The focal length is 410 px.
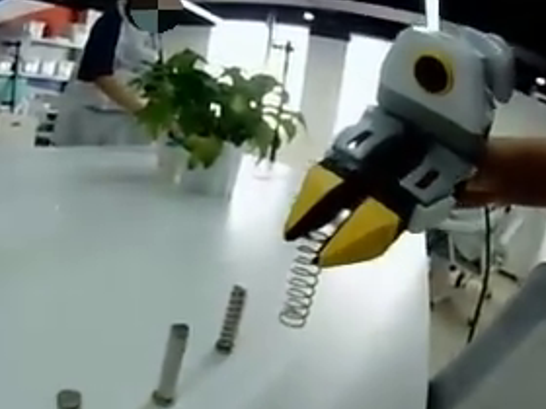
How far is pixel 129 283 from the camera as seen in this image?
1.318 ft

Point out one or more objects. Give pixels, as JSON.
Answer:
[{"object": "spring", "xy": [305, 287]}]

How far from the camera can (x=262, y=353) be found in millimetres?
340

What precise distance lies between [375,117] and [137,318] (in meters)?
0.256

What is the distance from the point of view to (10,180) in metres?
0.721

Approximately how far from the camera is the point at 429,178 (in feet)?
0.771

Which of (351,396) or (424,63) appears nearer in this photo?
(424,63)

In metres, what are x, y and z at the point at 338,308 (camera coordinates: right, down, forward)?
(0.081, 0.119, 0.480)

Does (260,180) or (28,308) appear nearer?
(28,308)

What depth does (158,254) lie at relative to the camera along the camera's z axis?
506mm

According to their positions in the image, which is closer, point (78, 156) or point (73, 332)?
point (73, 332)

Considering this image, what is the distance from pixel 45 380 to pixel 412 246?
2.961 feet

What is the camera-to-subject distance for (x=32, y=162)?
0.949 metres

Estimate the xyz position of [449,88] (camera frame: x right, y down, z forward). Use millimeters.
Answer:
(111, -72, 230)

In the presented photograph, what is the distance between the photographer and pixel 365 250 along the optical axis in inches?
8.04

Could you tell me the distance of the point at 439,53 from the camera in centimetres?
22.6

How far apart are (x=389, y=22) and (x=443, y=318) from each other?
383.1 cm

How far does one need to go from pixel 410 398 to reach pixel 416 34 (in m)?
0.287
